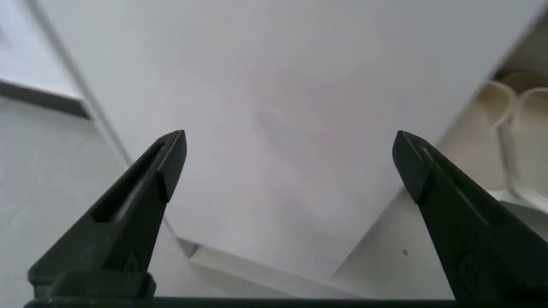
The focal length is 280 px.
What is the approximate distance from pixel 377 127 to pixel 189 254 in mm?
514

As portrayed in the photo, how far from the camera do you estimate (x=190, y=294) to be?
55.0 cm

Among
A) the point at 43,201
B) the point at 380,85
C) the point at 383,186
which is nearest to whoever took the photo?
the point at 380,85

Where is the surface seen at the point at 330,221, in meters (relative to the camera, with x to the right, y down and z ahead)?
(0.056, 0.069, 0.276)

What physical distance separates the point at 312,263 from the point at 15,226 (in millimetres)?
677

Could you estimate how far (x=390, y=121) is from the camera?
170 millimetres

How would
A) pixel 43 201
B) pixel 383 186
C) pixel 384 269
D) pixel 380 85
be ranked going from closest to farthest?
pixel 380 85
pixel 383 186
pixel 384 269
pixel 43 201

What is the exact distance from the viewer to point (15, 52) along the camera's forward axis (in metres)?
0.676

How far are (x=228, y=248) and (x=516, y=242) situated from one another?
16.03 inches

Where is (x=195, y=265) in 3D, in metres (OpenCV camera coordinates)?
(-0.159, 0.234, 0.572)

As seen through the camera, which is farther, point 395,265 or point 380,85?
point 395,265

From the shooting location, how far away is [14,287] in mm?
550

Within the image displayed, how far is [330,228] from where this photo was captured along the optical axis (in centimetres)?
28.9

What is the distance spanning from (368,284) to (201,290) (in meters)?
0.319

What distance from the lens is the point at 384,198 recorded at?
0.745 ft

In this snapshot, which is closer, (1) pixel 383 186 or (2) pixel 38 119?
(1) pixel 383 186

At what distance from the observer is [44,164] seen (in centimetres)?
71.3

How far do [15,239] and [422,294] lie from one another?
31.95 inches

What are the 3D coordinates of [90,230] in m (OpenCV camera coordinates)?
(-0.046, 0.020, 0.070)

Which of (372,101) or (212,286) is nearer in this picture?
(372,101)

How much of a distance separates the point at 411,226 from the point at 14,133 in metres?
1.010

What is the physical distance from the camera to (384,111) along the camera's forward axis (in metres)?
0.166

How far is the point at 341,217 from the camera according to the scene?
265 mm
